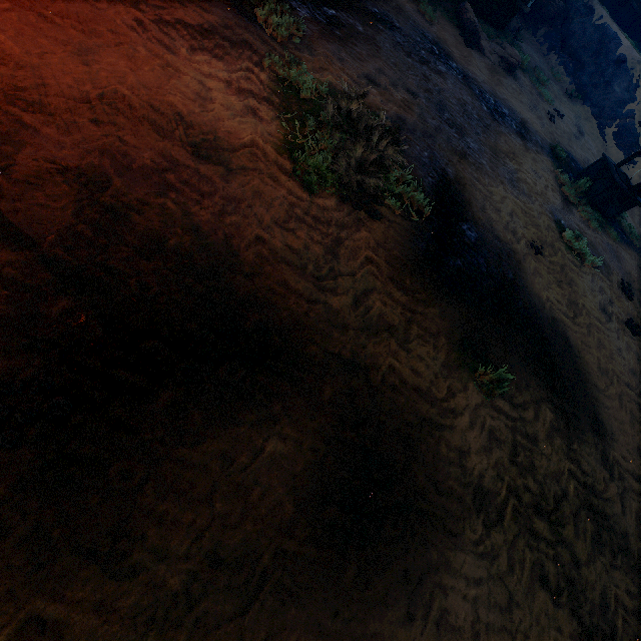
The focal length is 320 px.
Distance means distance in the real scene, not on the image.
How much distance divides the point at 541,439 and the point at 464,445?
154 cm

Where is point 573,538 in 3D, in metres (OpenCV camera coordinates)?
(3.09, 2.66, 3.91)

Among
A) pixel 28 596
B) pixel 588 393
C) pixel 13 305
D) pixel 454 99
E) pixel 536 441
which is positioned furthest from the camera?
pixel 454 99

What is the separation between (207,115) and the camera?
3.69 metres

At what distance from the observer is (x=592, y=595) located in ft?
12.1

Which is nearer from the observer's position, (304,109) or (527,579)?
(527,579)

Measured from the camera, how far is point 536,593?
333 centimetres

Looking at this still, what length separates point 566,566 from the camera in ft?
12.0

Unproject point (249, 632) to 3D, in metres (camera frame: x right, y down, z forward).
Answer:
(-0.46, 2.05, 2.11)

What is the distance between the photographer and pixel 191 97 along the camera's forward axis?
12.1ft

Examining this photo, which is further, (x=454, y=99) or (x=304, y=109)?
(x=454, y=99)

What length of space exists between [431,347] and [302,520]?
7.94ft

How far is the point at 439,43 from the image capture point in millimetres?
8977

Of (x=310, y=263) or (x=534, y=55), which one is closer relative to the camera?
(x=310, y=263)

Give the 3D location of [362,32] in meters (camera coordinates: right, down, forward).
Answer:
(0.87, -6.01, 6.69)

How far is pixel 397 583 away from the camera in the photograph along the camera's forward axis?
2.65 m

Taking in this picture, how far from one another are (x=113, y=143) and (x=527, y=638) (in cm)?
611

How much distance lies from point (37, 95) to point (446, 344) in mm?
4862

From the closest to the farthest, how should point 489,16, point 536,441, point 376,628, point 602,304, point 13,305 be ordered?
point 13,305 < point 376,628 < point 536,441 < point 602,304 < point 489,16

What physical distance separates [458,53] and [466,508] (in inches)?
470

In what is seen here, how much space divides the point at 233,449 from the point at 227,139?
11.0 ft

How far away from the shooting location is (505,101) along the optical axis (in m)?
9.98

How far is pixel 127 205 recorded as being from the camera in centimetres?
282
